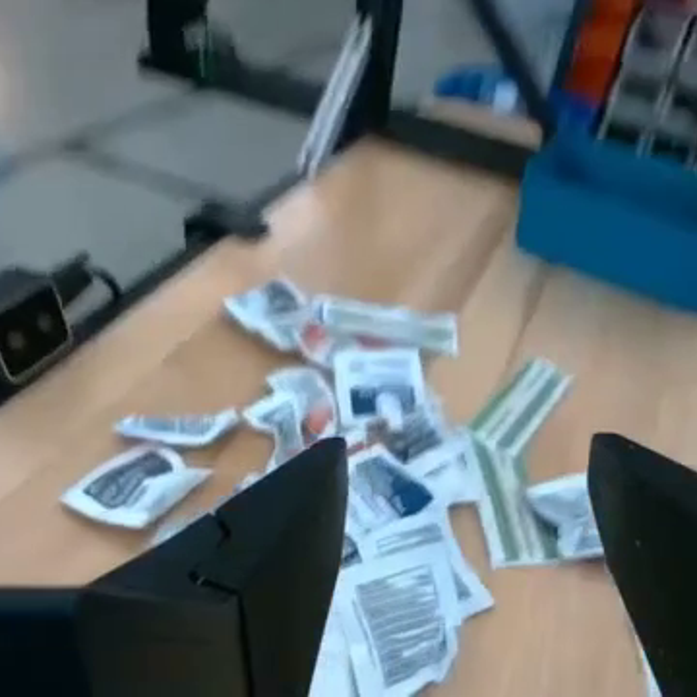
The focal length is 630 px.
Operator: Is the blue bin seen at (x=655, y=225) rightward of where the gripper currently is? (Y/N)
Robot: Y
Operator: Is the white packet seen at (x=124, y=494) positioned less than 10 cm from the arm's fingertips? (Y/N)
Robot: N
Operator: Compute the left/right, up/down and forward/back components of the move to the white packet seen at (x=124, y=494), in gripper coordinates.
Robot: left: 14.1 cm; down: 10.7 cm; forward: 14.8 cm
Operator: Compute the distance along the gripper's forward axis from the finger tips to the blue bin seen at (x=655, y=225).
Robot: 36.8 cm
